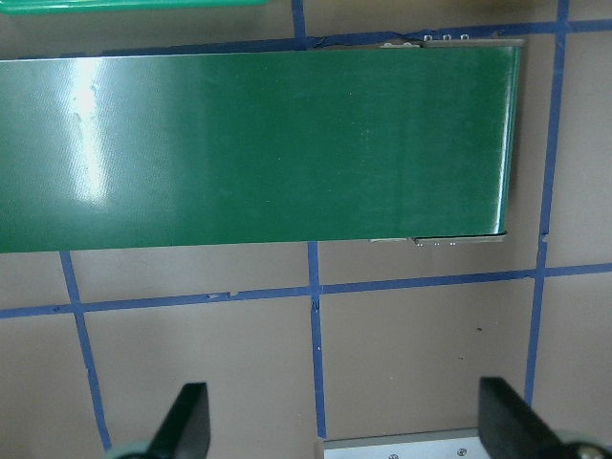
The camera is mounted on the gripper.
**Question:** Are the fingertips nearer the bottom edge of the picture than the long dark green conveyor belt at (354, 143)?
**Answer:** Yes.

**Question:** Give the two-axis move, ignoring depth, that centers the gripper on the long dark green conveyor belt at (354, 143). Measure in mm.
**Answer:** Right: 24 mm, up: 104 mm.

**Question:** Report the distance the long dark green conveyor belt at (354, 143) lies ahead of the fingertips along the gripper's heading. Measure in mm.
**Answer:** 206 mm.

